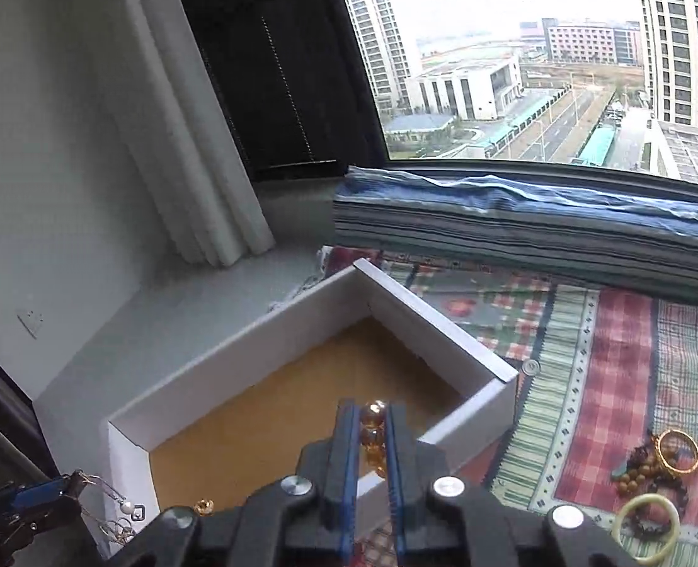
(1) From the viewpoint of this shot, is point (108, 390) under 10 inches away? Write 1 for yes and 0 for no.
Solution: 0
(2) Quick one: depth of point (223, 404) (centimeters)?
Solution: Around 57.3 centimeters
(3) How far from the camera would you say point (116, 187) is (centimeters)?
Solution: Around 93.6 centimeters
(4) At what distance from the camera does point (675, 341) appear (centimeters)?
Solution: Around 39.3 centimeters
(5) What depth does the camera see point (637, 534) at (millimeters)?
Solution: Around 247 millimeters
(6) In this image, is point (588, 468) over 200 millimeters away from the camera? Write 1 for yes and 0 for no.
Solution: 1
